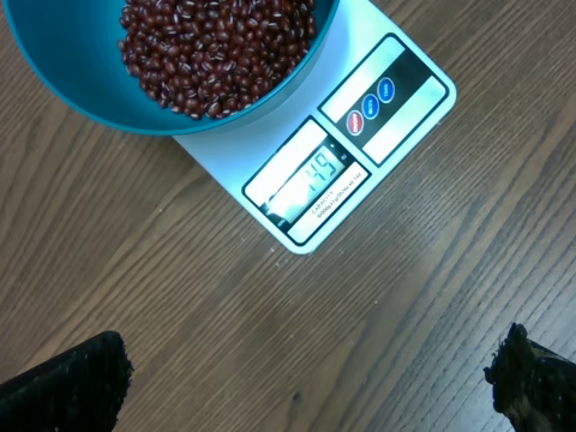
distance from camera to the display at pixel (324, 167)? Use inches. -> roughly 10.0 inches
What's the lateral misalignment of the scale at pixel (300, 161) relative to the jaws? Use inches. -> left by 0.5 inches
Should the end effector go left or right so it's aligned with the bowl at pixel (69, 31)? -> left
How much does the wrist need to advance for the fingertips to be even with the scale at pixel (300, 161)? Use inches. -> roughly 6.9 inches
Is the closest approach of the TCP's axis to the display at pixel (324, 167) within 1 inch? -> yep
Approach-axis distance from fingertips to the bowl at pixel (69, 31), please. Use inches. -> roughly 6.6 inches
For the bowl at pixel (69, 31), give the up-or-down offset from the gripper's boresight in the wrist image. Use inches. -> up by 2.8 inches
